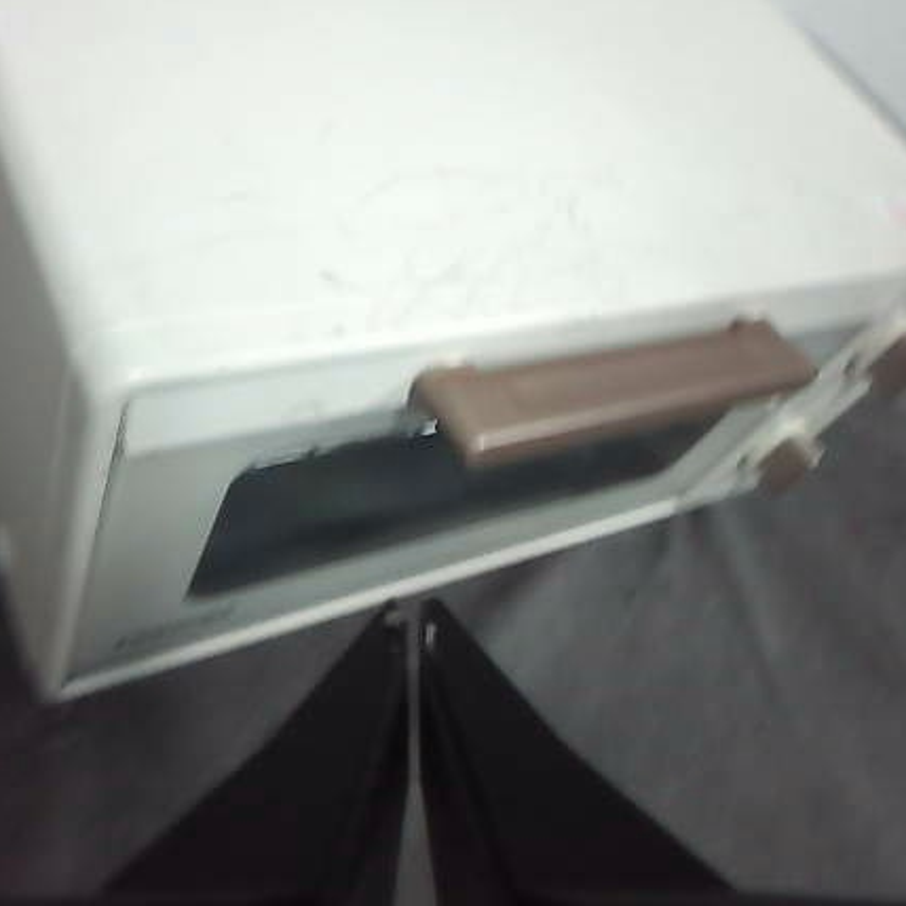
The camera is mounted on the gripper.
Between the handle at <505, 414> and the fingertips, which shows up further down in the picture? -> In the picture, the fingertips appear further down.
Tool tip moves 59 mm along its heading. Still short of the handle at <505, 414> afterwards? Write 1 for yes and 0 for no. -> 1
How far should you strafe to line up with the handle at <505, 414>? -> Maybe 23 mm right.
